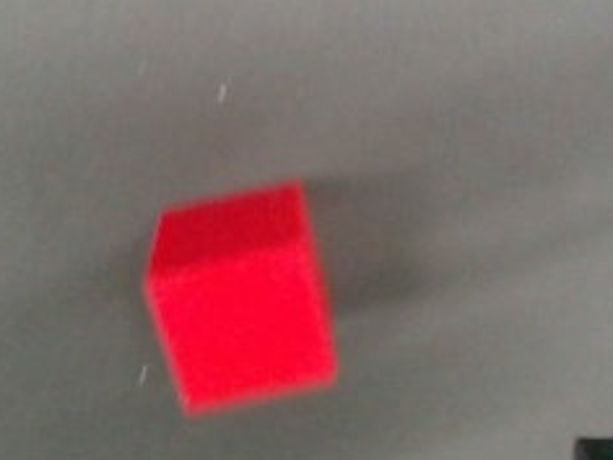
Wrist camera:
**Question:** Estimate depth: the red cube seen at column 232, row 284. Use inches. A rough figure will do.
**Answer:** About 8 inches

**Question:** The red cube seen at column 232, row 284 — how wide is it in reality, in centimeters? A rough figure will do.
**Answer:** About 4 centimeters

